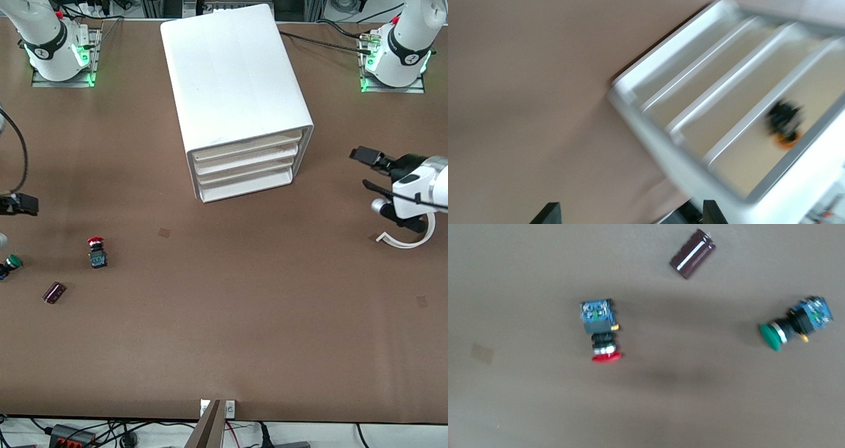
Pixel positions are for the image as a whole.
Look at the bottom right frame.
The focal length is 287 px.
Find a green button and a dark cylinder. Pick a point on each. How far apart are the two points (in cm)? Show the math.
Green button: at (794, 323), depth ~ 34.6 cm
Dark cylinder: at (693, 253), depth ~ 32.1 cm
Gap in the image plane ~ 14.6 cm
Depth gap = 34.6 - 32.1 = 2.5 cm
Distance = sqrt(gap in the image plane**2 + depth gap**2) = sqrt(14.6**2 + 2.5**2) = 14.8 cm
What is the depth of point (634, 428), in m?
0.42
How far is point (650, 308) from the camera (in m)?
0.37
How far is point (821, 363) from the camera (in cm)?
38.5
